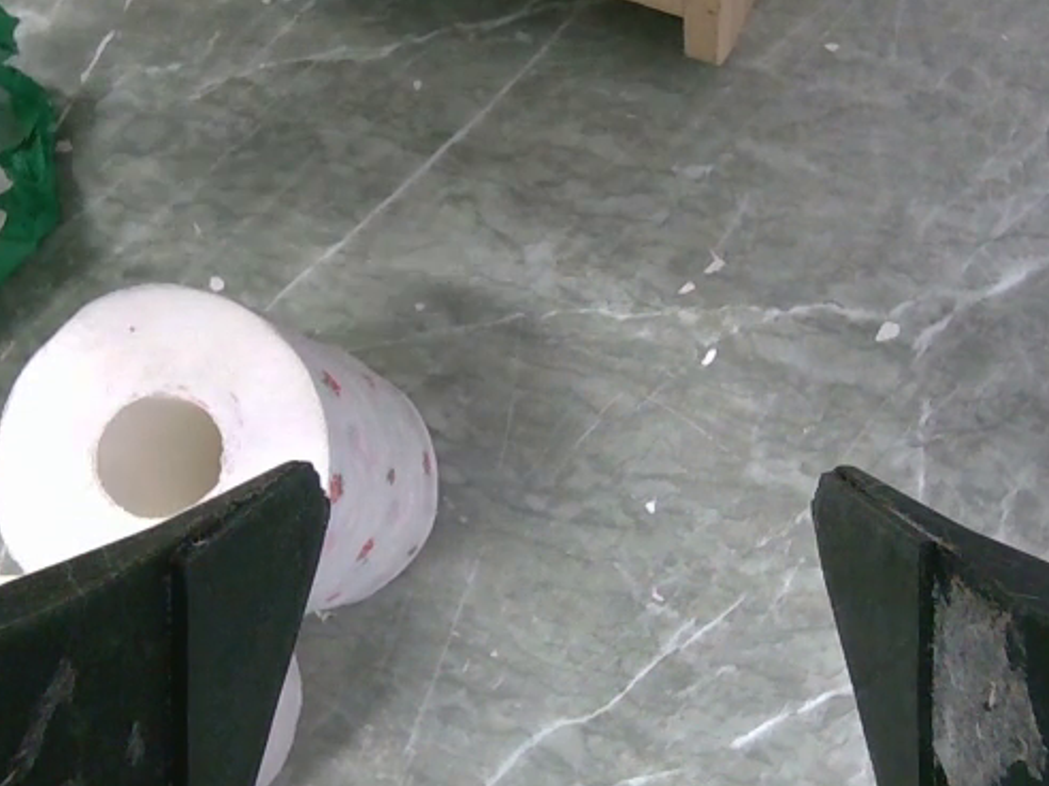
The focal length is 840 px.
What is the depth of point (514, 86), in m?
0.387
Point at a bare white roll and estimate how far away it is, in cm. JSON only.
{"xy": [165, 395], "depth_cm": 25.5}
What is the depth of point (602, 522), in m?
0.347
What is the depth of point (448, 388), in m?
0.364
